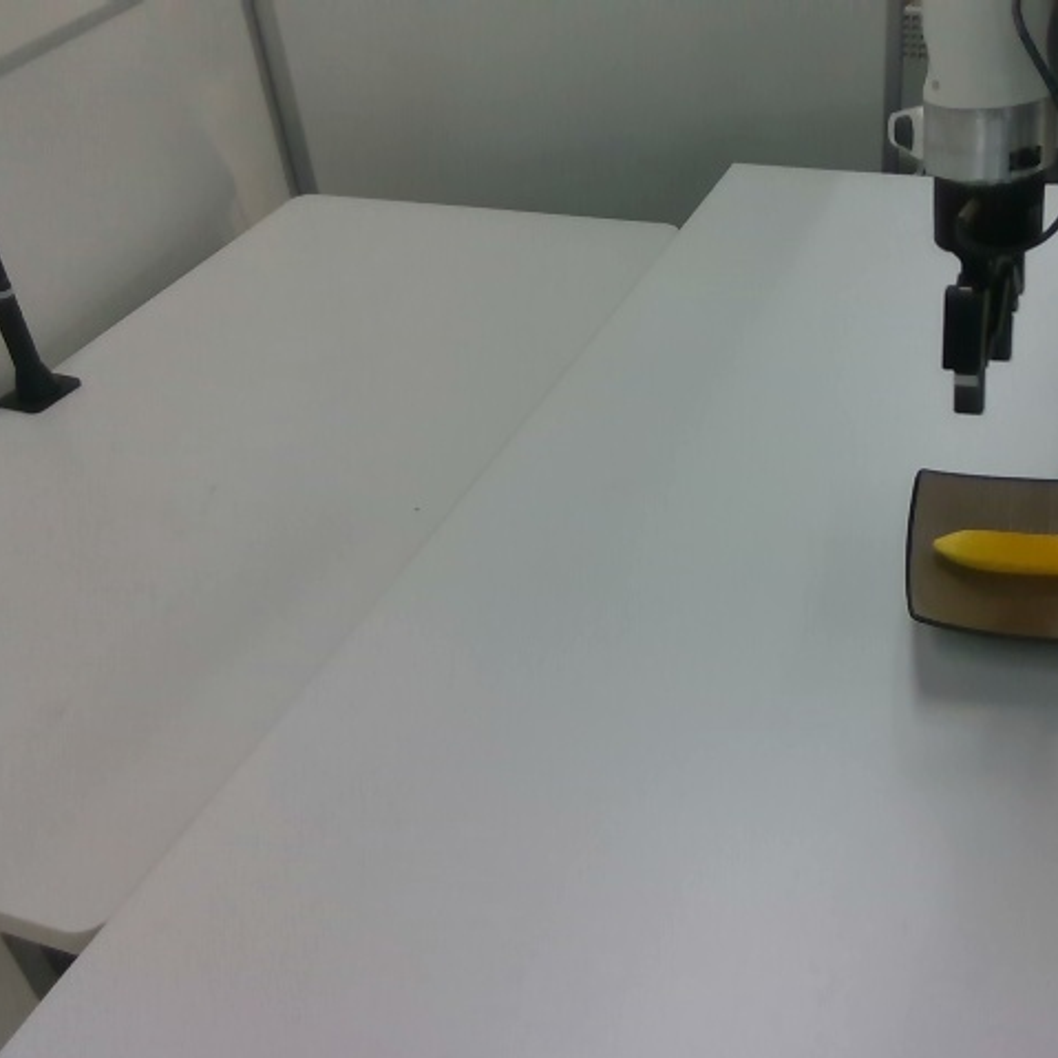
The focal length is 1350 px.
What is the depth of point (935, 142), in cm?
90.5
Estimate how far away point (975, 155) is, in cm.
88.8
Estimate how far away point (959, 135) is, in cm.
88.6
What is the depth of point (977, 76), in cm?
86.4
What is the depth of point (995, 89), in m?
0.864
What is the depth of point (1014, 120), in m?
0.873
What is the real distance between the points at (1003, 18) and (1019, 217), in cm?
13.4
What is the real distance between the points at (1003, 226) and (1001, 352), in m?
0.152
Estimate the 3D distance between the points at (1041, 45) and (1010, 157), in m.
0.071
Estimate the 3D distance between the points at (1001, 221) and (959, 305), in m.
0.062
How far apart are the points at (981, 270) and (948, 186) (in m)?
0.063
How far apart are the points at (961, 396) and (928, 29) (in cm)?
25.1
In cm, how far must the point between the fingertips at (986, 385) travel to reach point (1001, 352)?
4.4
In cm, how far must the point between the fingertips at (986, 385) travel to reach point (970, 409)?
5.6
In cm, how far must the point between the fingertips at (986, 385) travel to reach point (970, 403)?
5.6
